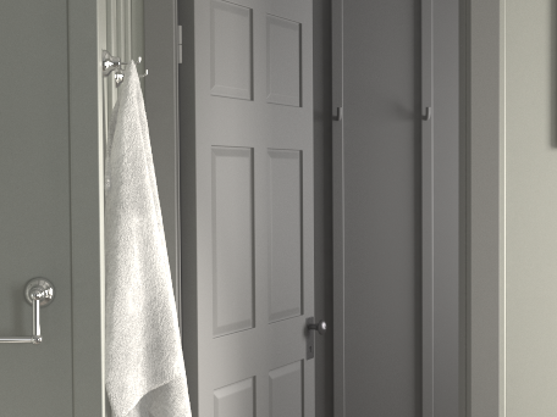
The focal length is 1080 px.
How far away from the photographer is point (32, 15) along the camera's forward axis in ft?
6.61

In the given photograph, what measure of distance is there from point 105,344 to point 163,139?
3.47 ft

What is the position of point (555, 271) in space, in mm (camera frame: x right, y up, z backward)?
(794, -181, -3132)

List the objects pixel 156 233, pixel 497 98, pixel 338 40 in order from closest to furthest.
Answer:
pixel 156 233 < pixel 497 98 < pixel 338 40

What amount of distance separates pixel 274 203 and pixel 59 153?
158 cm

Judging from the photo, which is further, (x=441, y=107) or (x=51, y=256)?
(x=441, y=107)

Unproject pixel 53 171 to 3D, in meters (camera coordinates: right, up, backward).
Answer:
(-0.43, 0.07, -2.02)

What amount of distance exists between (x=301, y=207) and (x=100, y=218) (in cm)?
177

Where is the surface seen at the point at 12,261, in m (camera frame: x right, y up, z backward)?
(-0.50, -0.10, -2.02)

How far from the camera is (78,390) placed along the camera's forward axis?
2.03 metres

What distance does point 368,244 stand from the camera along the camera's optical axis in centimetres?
442

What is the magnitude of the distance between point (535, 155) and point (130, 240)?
4.78ft

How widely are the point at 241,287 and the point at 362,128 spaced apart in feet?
4.21

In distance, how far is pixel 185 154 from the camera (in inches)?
122

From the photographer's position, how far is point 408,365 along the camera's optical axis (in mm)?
4438

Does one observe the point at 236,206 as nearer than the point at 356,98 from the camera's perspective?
Yes

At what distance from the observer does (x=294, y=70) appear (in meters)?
3.69

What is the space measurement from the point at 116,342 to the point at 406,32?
266 cm

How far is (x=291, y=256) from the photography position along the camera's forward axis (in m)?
3.67

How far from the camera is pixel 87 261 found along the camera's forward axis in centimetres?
202

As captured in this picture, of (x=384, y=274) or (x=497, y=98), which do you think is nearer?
(x=497, y=98)

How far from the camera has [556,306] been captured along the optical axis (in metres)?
3.14

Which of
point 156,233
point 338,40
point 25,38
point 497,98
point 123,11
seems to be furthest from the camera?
point 338,40
